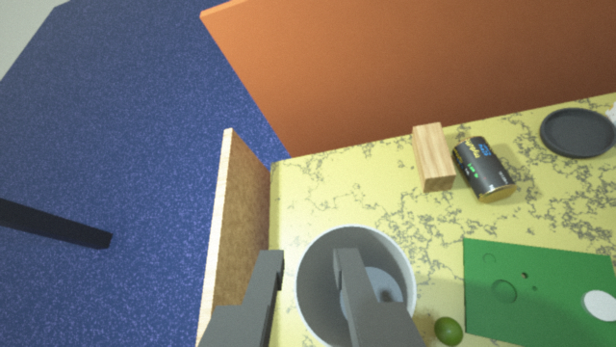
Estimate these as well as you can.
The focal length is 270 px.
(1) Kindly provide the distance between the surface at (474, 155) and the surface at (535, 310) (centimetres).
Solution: ~27 cm.
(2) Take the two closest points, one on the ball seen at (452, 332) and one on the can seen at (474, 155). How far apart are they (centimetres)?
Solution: ~22 cm.
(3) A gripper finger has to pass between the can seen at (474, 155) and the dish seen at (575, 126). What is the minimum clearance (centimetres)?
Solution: ~10 cm.
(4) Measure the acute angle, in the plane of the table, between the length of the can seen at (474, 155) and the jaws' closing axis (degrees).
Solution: ~80 degrees.
